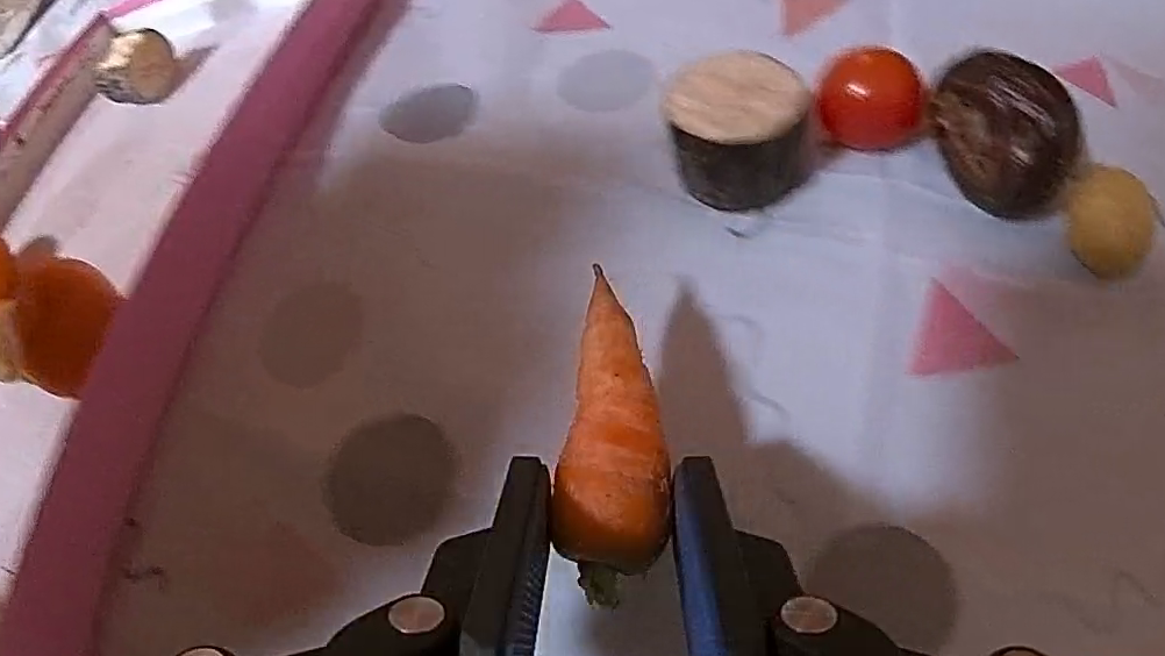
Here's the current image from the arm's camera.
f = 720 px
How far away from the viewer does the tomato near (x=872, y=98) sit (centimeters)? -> 17.3 centimeters
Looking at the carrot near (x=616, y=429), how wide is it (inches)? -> 0.7 inches
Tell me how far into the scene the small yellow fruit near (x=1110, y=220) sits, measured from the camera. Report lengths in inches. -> 5.6 inches
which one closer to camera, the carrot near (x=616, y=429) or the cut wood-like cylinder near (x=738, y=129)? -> the carrot
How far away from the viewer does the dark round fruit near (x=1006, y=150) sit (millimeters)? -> 151 millimeters
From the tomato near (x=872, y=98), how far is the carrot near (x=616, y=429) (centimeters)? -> 11.3 centimeters
